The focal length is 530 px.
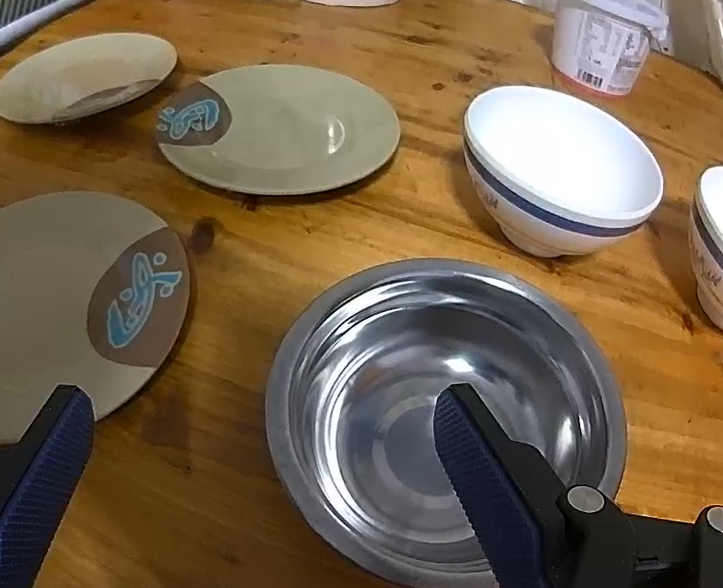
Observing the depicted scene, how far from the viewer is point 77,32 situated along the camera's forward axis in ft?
1.394

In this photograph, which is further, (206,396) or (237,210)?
(237,210)

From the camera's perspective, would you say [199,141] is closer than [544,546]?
No

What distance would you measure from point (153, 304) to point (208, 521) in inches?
3.88

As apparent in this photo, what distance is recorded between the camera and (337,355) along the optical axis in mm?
195

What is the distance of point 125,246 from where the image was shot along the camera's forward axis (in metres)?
0.241

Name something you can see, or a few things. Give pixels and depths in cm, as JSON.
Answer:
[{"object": "steel bowl", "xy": [442, 363], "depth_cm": 22.2}]

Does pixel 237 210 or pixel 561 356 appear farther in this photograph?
pixel 237 210

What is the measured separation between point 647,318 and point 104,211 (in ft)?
0.983

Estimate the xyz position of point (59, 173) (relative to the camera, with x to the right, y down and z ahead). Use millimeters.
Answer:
(-187, -74, 283)

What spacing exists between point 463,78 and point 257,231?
250 mm

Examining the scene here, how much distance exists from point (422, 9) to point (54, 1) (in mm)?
456

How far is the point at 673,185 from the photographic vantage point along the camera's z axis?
35.1 cm

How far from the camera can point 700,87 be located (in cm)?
51.4

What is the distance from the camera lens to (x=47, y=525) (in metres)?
0.072

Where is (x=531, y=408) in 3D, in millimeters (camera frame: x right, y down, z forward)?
(71, 47, 206)

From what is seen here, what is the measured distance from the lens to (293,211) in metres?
0.282

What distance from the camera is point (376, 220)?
0.285m
